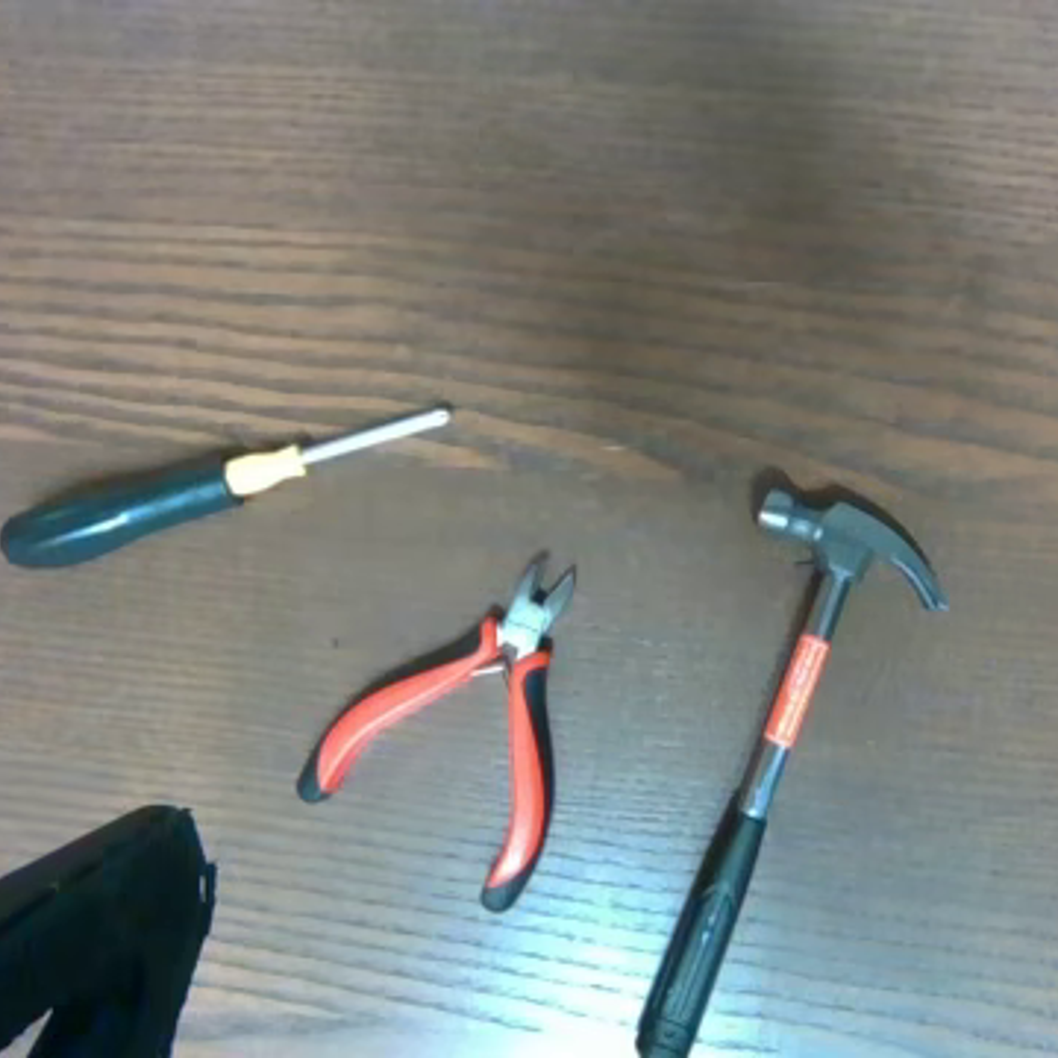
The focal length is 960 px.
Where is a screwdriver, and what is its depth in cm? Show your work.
Position in the image: (101, 515)
Endpoints: (5, 551), (440, 406)
Span in the image = sqrt((440 - 5)^2 + (551 - 406)^2) = 459 px
True span: about 14.6 cm
Distance from the camera = focal length * true span / span in the image = 960 * 14.6 / 459 = 30.5 cm
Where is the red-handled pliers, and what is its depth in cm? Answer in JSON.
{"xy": [506, 642], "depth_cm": 30.8}
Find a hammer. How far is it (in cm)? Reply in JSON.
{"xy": [847, 533], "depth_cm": 30.8}
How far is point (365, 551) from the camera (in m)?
0.322
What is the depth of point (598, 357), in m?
0.328
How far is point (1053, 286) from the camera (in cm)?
32.7
